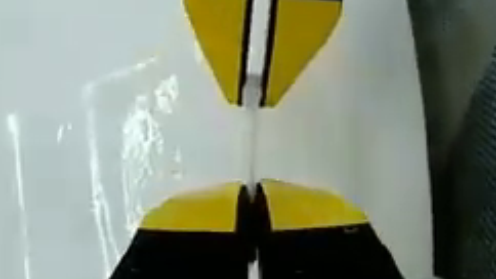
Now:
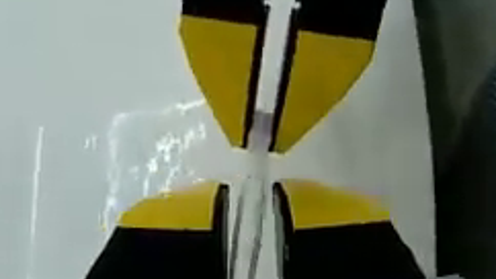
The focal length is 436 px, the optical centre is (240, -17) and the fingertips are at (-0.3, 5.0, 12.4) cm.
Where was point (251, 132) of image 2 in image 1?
[244, 90]
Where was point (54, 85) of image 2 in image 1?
[58, 74]
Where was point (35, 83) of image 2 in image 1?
[40, 73]
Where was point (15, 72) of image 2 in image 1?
[20, 65]
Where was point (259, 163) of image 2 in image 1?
[252, 118]
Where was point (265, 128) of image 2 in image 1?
[256, 85]
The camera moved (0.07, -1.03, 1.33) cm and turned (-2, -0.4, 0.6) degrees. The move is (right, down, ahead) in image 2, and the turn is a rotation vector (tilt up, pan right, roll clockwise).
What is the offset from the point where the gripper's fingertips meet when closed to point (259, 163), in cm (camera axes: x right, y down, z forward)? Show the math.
Match in image 1: (252, 118)
Lens distortion: too large to triangulate
Estimated depth ≈ 13.5 cm
Right of the camera ≈ 0.6 cm
Down from the camera ≈ 5.9 cm
Offset = (right, down, depth) - fingertips = (0.6, 5.9, 13.5) - (-0.3, 5.0, 12.4) = (0.9, 0.9, 1.1) cm
Would the fingertips close on that exact spot? maybe
